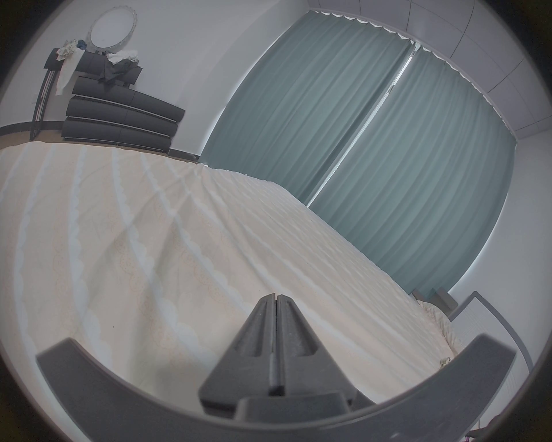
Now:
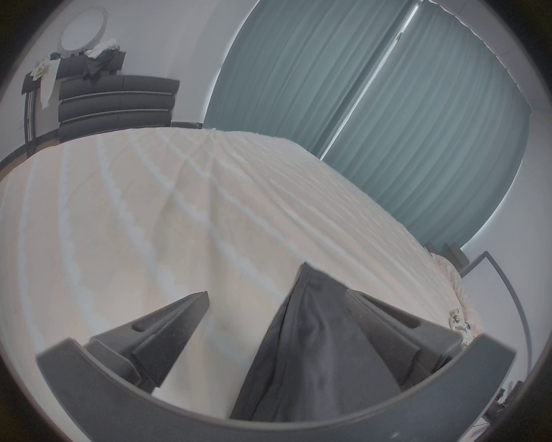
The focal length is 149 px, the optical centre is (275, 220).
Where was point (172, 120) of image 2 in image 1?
[171, 147]
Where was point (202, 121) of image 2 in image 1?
[199, 154]
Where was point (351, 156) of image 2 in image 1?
[338, 204]
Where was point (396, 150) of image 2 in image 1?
[382, 199]
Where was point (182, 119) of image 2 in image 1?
[180, 148]
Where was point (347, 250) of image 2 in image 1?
[324, 314]
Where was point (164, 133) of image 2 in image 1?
[147, 159]
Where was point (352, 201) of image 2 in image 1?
[335, 251]
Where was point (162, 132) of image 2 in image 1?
[146, 158]
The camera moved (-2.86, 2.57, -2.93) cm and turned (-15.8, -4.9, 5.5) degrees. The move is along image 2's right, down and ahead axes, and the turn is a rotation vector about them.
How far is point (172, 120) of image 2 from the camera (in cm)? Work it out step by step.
Same point in image 1: (171, 147)
Lens distortion: too large to triangulate
Depth ≈ 131.7 cm
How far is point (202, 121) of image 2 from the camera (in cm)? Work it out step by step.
Same point in image 1: (199, 154)
Lens distortion: too large to triangulate
Depth ≈ 165.6 cm
